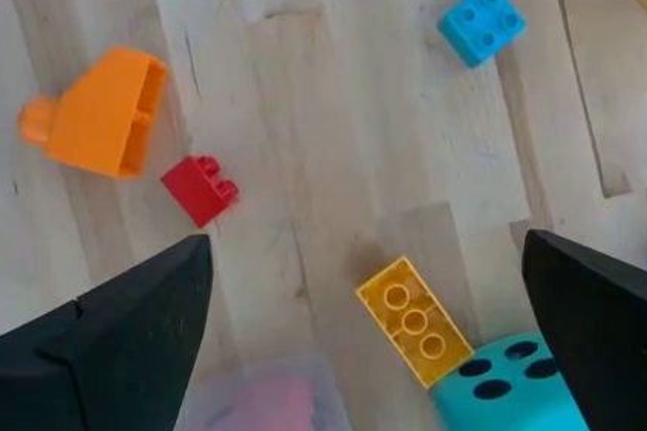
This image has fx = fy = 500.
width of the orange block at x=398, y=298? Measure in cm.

3.2cm

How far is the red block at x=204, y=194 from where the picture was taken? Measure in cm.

24.5cm

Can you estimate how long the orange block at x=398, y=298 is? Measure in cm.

6.2cm

